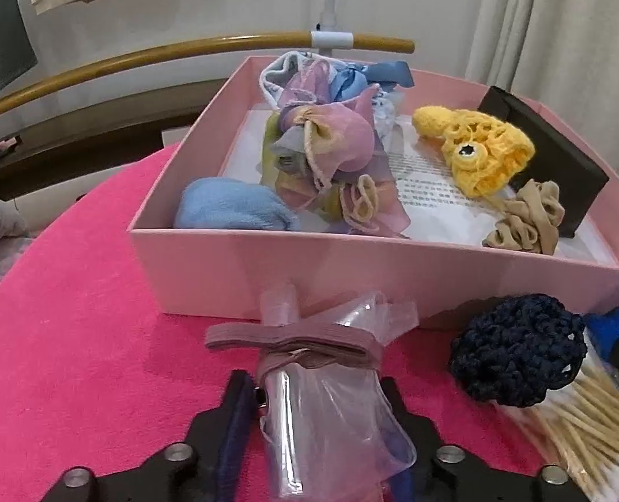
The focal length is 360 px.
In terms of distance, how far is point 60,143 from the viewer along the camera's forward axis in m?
0.934

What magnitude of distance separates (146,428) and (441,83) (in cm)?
33.2

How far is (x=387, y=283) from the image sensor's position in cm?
12.5

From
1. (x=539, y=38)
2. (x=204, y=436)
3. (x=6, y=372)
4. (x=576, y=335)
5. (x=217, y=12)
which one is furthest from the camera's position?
(x=217, y=12)

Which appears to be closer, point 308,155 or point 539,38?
point 308,155

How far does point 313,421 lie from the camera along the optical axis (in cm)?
8.7

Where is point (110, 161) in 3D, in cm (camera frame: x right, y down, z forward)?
(-65.9, -31.7, 104.5)

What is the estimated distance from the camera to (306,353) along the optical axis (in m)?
0.102

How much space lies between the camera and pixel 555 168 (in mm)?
191

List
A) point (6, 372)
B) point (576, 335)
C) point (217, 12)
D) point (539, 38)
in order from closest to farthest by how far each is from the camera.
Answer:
point (576, 335) → point (6, 372) → point (539, 38) → point (217, 12)

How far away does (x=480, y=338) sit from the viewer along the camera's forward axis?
107 millimetres

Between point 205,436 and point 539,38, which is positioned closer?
point 205,436

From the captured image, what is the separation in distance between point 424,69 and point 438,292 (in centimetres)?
167.9

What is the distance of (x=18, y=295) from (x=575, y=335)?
0.268 m

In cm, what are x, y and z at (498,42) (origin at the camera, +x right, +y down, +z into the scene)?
(74.6, -86.8, 111.9)

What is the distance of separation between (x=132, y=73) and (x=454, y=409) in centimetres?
146.2

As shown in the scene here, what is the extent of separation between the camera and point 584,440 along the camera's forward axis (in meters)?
0.089

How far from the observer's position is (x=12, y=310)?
0.481 ft

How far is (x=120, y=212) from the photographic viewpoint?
8.04 inches

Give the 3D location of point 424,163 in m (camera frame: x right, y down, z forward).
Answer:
(0.084, -0.065, 0.249)

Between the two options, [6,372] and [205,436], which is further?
[6,372]

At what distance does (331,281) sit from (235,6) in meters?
1.379

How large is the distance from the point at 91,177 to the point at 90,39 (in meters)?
0.568
